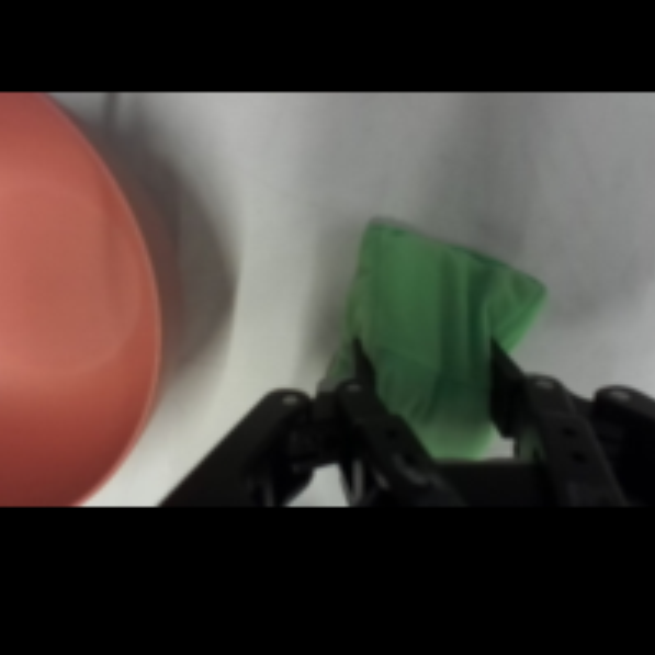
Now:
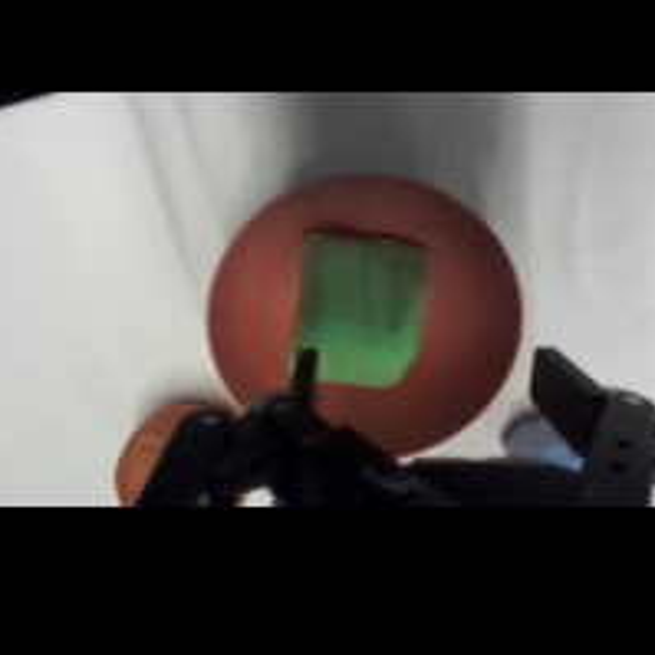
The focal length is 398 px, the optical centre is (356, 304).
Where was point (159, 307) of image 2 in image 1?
out of view
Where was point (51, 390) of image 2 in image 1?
out of view
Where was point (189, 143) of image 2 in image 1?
out of view
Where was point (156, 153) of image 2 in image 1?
out of view
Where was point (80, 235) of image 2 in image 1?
out of view
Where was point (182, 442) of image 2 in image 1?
on the gripper
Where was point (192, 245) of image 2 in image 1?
out of view
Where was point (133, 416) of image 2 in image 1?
out of view
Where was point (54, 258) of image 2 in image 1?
out of view
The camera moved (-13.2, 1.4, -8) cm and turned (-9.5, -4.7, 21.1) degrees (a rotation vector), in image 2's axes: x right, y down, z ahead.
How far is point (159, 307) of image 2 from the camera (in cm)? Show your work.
Match in image 1: out of view, so can't triangulate
Estimated depth: about 28.3 cm
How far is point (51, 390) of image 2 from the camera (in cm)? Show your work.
Match in image 1: out of view, so can't triangulate
Estimated depth: about 31.0 cm
